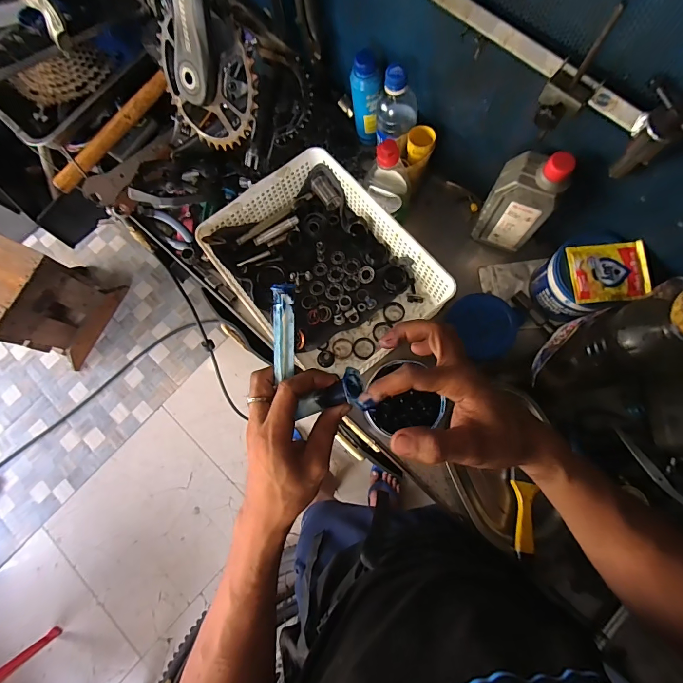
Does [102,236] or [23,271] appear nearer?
[23,271]

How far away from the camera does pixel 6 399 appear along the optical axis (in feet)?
4.86

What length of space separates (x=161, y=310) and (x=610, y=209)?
59.82 inches

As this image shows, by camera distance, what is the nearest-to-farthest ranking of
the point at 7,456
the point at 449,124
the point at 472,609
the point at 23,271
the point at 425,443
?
the point at 425,443 < the point at 472,609 < the point at 449,124 < the point at 23,271 < the point at 7,456

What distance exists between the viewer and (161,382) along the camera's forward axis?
146.8 centimetres

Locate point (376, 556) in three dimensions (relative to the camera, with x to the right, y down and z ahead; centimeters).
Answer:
(4.2, 25.8, 44.1)

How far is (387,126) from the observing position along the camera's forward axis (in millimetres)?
568

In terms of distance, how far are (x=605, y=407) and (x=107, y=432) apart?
160.0 cm

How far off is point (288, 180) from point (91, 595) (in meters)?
1.57

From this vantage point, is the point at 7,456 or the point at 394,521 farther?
the point at 7,456

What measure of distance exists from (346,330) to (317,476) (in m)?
0.30

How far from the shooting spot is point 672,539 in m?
0.29

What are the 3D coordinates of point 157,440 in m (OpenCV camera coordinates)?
(-0.711, 0.380, 1.419)

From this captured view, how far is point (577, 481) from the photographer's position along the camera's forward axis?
29.4cm

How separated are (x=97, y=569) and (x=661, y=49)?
1.87m

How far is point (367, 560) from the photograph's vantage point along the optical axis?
43.8 cm

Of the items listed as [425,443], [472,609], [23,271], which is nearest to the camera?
[425,443]

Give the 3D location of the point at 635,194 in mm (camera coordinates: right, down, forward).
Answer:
(357, -179, 447)

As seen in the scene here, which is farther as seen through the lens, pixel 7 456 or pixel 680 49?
pixel 7 456

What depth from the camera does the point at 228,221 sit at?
1.907ft

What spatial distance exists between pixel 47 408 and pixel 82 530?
0.50 m

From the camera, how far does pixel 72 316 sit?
155.9 centimetres

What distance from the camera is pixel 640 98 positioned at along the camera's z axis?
35.8 cm
